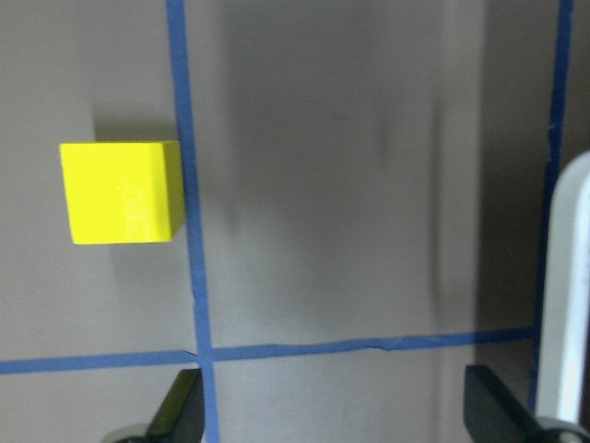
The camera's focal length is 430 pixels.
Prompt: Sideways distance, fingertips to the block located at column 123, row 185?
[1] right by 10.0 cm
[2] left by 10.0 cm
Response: [2]

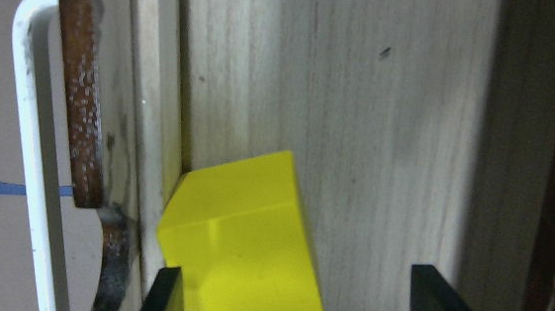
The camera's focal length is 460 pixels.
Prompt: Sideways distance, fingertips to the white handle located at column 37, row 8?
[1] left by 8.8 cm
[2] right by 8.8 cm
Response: [1]

